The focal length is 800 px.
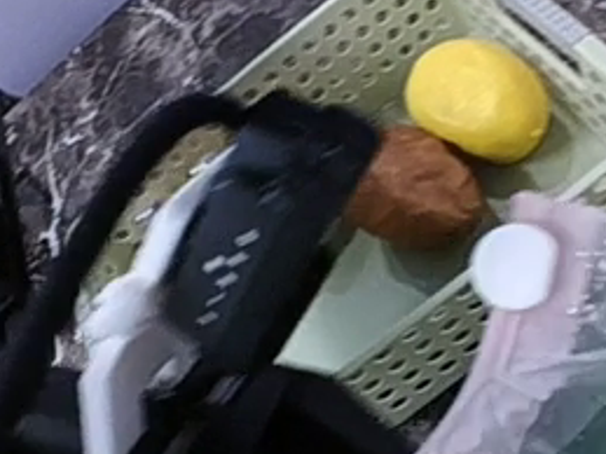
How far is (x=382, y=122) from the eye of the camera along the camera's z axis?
1.635 feet

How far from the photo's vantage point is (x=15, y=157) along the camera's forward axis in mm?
738

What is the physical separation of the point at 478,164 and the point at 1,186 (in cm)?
47.2

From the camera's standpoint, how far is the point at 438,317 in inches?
13.14

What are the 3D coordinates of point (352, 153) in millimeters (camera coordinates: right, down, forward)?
(9, -14, 147)

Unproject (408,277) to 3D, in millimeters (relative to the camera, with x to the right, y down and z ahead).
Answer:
(57, 27, 431)

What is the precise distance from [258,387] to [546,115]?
26.9cm

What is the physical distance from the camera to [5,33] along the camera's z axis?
79.3 cm

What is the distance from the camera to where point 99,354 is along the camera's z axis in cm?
16.0

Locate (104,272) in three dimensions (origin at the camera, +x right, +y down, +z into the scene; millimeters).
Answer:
(-121, 26, 479)

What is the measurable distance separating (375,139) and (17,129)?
682 millimetres

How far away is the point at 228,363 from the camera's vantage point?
15.7 centimetres

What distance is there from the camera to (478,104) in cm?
40.3

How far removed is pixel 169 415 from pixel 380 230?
9.48 inches

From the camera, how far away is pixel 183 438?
0.595 ft

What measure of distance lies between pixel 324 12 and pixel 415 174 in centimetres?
12.3

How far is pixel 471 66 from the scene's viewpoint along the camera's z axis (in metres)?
0.411
